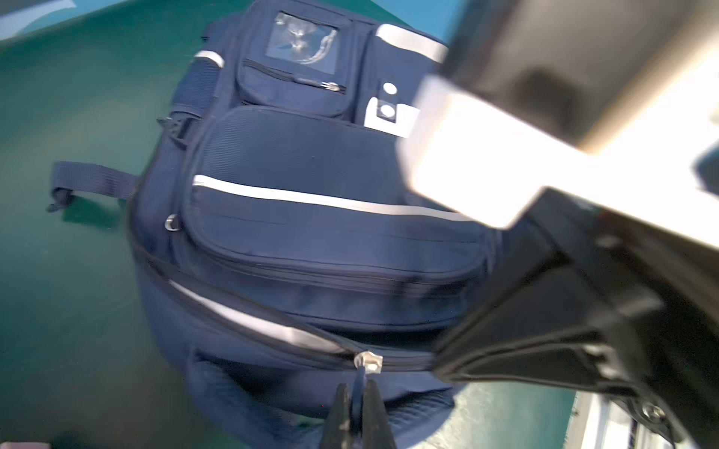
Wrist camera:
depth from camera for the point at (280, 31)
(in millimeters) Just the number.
268
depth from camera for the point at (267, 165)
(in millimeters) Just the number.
176
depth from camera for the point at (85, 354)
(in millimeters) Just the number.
182
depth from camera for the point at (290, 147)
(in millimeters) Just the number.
184
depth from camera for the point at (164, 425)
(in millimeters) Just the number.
175
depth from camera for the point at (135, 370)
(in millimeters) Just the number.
184
